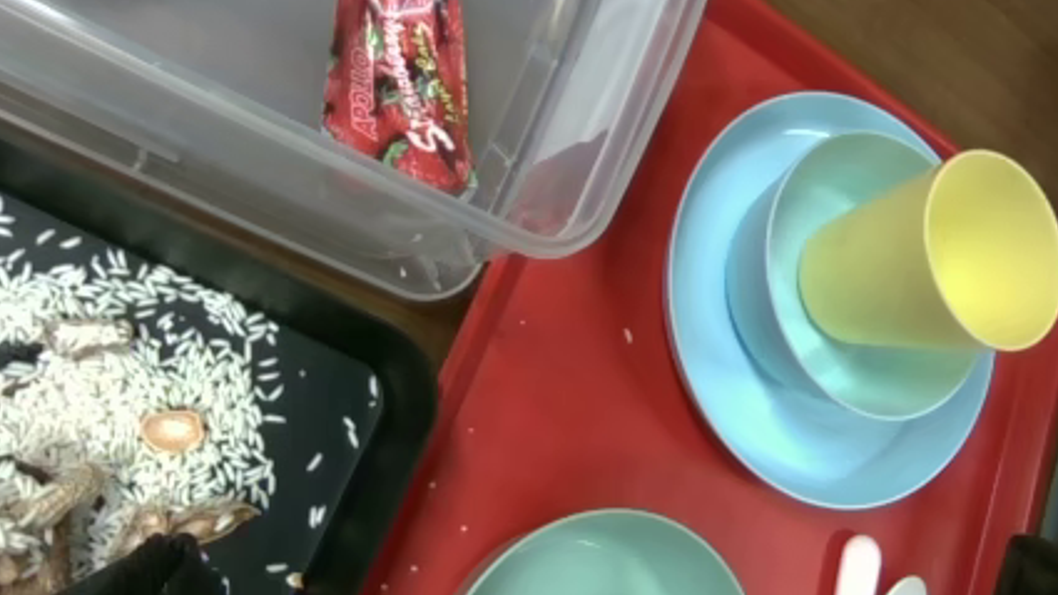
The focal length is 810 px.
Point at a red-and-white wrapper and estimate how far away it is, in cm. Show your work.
Location: (397, 43)
Edges: (337, 17), (461, 17)
Span in the image = 461 - 337 = 124 px
Actual span: about 4.5 cm
Depth = focal length * actual span / span in the image = 810 * 4.5 / 124 = 29.4 cm
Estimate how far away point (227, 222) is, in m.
0.274
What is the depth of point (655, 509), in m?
0.331
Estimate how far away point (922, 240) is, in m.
0.283
